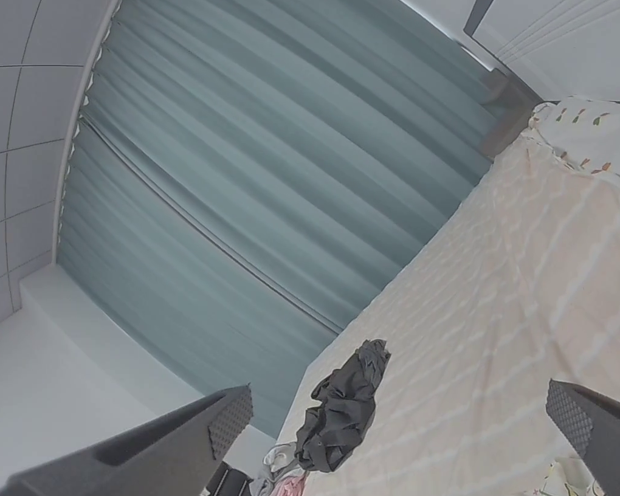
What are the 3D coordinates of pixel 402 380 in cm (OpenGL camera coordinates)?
(23.2, -35.6, -78.0)

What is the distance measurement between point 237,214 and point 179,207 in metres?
0.453

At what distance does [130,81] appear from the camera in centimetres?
187.9

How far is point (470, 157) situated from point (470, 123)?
0.170 metres

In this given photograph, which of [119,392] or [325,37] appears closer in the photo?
[325,37]

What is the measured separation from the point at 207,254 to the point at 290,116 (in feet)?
3.526

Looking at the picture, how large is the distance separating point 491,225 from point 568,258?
488mm

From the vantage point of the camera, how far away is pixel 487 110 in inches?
50.54

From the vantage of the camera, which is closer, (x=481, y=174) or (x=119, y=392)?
(x=481, y=174)

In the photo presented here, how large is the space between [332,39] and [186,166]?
1.156m

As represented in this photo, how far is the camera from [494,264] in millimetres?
653

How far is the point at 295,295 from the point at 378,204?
0.812m

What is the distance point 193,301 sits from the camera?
237.5 cm

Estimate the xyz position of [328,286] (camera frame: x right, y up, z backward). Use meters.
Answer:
(0.109, -0.236, -1.934)

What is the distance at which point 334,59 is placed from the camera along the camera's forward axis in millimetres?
1452

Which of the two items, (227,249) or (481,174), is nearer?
(481,174)

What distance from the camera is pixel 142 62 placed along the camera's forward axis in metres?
1.803

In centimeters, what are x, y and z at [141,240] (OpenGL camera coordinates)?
(-128.1, 4.7, -233.2)

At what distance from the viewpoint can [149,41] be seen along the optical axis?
5.684ft

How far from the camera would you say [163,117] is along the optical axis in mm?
1888

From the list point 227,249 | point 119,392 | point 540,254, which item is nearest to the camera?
point 540,254

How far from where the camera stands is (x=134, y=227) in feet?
7.572

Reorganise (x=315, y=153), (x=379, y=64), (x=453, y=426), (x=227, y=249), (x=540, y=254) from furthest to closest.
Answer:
(x=227, y=249)
(x=315, y=153)
(x=379, y=64)
(x=453, y=426)
(x=540, y=254)
